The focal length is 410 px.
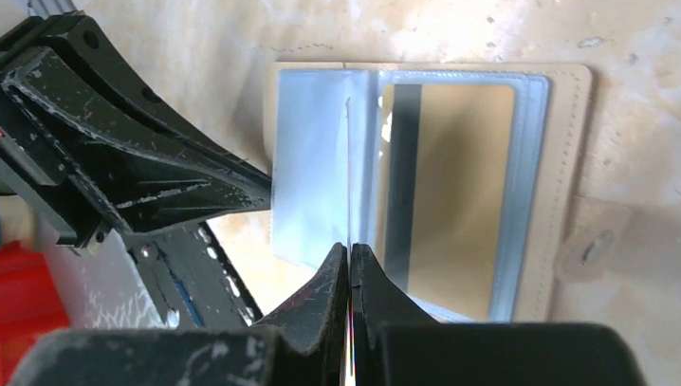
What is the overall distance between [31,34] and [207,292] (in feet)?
0.640

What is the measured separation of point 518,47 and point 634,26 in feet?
0.112

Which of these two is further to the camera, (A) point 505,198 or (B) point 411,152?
(B) point 411,152

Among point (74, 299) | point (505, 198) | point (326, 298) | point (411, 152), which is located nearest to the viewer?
point (326, 298)

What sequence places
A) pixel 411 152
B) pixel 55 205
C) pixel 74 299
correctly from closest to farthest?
pixel 411 152 → pixel 55 205 → pixel 74 299

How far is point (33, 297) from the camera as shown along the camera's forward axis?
1.880 feet

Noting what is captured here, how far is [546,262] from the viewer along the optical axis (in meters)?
0.137

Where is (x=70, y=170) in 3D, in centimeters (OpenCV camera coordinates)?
(-12.2, -1.0, 19.2)

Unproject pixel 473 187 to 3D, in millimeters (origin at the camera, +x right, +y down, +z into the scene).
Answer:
(49, -2, 148)

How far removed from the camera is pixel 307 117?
0.668ft

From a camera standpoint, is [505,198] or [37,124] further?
[37,124]

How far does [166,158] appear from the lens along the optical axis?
19.6cm

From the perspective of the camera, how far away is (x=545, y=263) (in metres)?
0.137

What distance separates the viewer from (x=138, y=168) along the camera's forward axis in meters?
0.209

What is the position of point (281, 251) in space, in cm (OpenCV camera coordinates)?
(-3.2, 3.3, 22.9)

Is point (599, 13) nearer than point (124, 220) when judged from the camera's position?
Yes

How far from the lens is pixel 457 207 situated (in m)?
0.153

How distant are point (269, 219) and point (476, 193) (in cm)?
13.7

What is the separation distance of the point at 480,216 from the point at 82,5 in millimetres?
475

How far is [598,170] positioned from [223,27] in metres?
0.227

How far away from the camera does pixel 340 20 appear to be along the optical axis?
191 millimetres

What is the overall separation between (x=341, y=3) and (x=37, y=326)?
595 millimetres

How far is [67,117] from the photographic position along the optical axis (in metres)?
0.172
